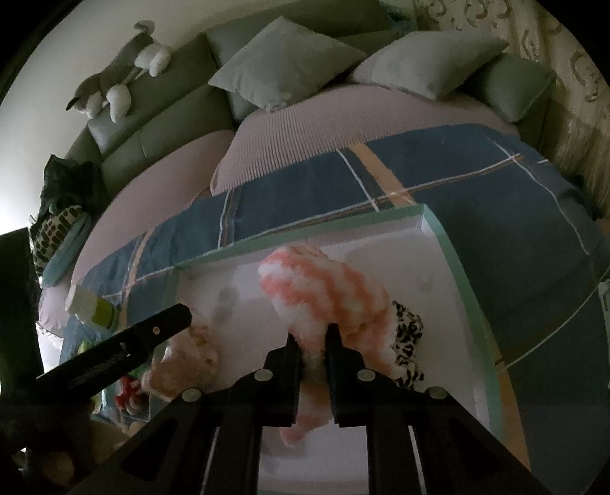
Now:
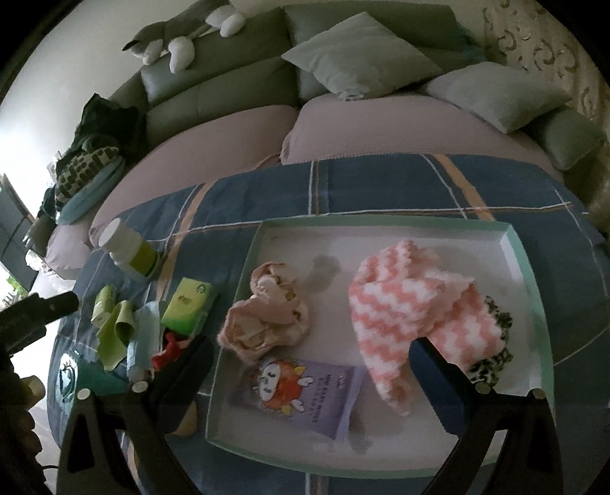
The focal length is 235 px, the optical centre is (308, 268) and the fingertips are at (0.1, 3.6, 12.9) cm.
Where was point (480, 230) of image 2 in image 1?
[391, 221]
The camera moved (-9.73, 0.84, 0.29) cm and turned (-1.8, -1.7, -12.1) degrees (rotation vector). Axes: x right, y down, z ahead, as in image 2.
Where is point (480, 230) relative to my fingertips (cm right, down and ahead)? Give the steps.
Match in image 1: (391, 221)
Lens distortion: too large to triangulate
Estimated depth ≈ 20.6 cm
Right of the camera ≈ 18.9 cm
Down from the camera ≈ -4.2 cm
From the fingertips = (right, down, depth) − fingertips = (18.9, -4.2, 20.6) − (0.1, 3.6, 12.9) = (18.8, -7.8, 7.7) cm
Between the fingers? no
